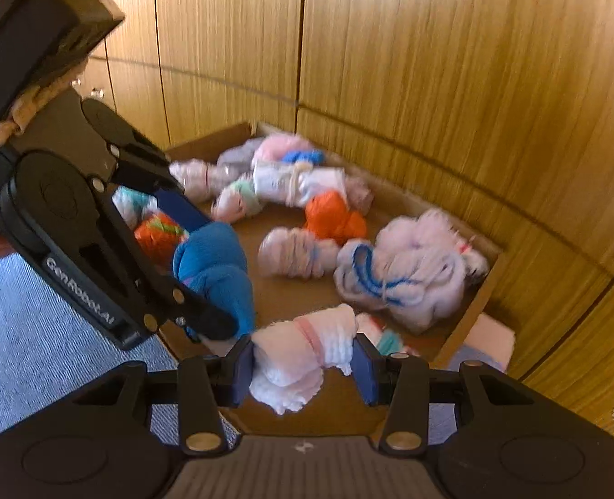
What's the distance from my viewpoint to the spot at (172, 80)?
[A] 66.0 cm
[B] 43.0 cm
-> [B] 43.0 cm
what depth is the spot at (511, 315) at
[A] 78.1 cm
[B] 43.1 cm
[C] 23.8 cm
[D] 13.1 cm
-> [C] 23.8 cm
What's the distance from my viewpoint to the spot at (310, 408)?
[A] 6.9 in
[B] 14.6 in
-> [A] 6.9 in
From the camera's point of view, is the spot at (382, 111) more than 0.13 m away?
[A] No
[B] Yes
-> [B] Yes
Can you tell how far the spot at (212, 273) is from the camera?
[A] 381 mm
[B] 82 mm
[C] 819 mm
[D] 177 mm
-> [D] 177 mm
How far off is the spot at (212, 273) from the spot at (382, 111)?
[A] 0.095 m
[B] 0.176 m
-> [B] 0.176 m
